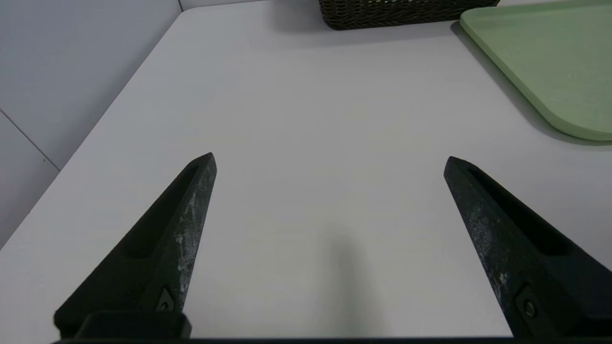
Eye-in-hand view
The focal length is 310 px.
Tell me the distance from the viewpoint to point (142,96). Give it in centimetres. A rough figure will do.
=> 35 centimetres.
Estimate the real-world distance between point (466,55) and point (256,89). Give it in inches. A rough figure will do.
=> 10 inches.
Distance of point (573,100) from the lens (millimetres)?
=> 273 millimetres.
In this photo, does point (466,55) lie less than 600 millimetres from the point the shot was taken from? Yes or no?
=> Yes.
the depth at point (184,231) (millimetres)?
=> 88 millimetres.
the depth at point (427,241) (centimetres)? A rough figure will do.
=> 19 centimetres.
